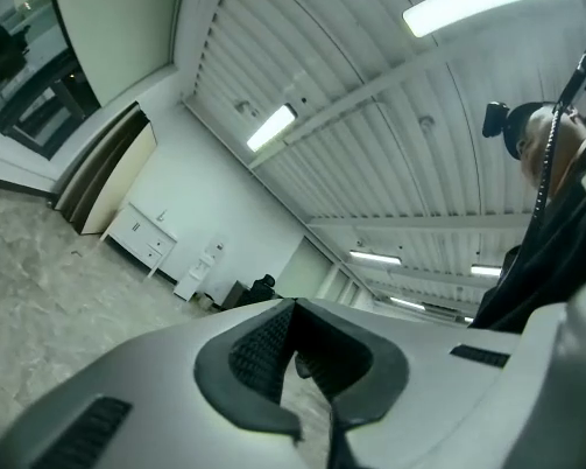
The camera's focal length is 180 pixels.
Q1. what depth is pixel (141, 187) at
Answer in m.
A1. 2.51

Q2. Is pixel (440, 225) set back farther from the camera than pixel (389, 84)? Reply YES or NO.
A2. YES.

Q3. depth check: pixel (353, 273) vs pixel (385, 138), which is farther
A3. pixel (353, 273)

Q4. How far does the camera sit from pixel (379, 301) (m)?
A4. 5.99

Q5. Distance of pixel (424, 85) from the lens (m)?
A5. 0.94

